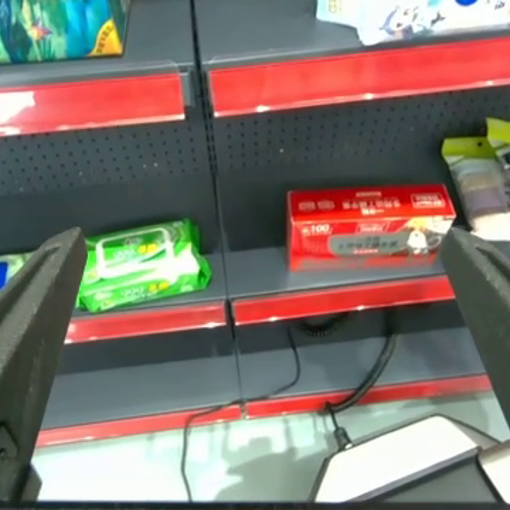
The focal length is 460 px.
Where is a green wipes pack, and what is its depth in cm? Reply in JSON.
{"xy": [149, 267], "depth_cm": 60.7}
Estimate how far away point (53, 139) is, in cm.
72.3
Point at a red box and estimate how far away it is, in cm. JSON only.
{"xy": [360, 227], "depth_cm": 59.5}
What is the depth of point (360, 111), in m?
0.735
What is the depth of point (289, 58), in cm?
36.4
